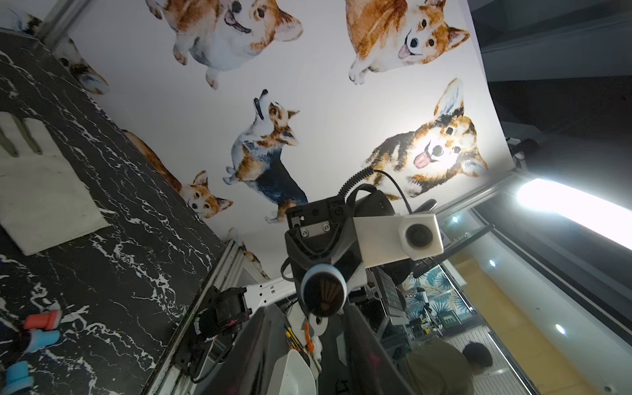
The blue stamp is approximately 3 centimetres in width.
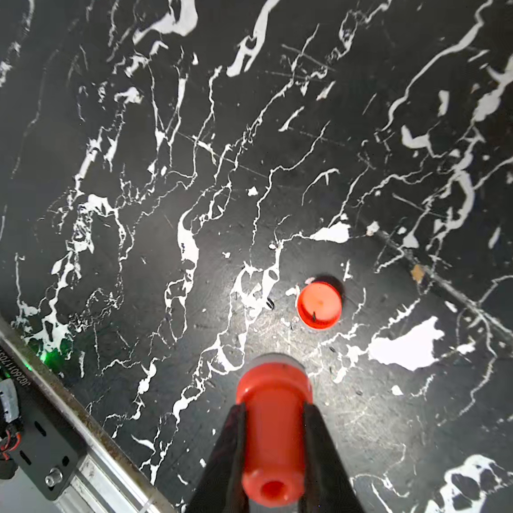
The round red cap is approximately 3 centimetres in width.
